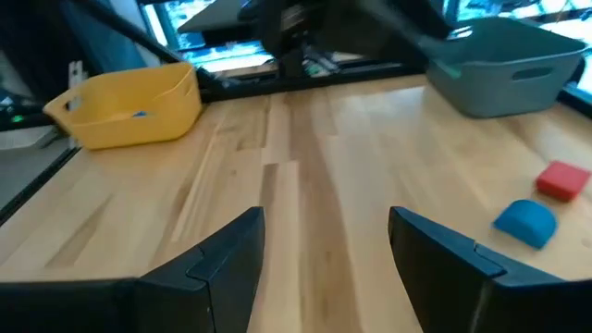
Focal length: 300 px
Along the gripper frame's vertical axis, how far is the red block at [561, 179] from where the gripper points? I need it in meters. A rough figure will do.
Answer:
down: 0.05 m
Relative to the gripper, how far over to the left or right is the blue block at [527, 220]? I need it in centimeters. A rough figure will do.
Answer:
right: 17 cm
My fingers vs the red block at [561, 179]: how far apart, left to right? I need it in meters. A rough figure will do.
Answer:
right: 0.22 m
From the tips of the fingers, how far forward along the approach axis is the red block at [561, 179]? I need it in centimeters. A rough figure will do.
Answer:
15 cm
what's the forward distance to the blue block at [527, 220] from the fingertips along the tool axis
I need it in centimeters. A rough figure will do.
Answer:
12 cm
